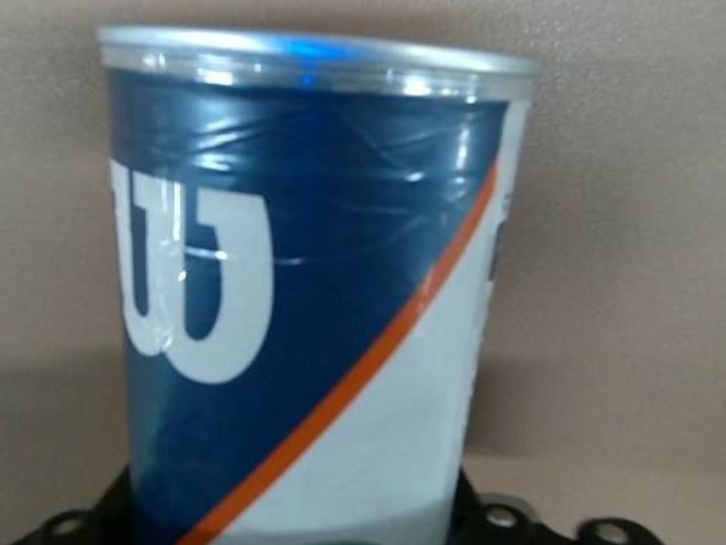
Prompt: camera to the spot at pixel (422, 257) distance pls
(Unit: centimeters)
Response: 10.0 cm.

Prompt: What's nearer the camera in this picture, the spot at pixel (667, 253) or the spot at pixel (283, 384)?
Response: The spot at pixel (283, 384), by the look of it.

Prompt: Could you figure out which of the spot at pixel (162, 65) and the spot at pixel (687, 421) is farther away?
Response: I think the spot at pixel (687, 421).

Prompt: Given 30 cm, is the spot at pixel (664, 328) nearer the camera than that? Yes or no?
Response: yes

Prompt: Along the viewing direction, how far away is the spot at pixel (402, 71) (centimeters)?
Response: Depth: 9.1 cm.

